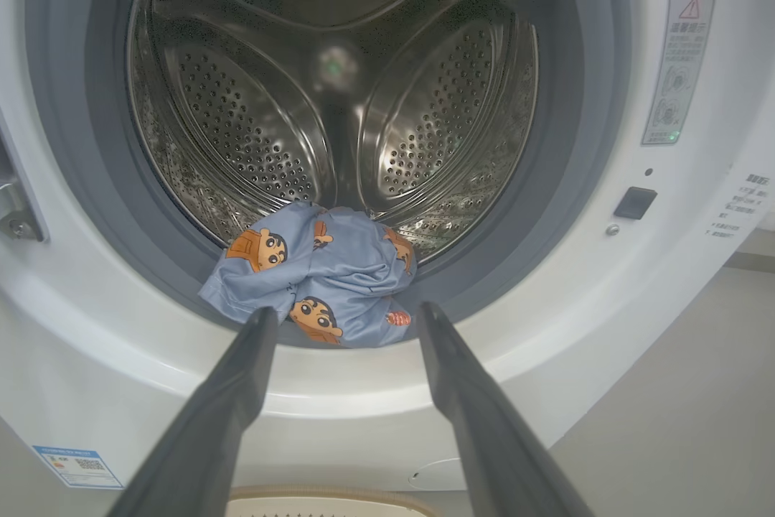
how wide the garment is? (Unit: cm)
Roughly 13.8 centimetres.
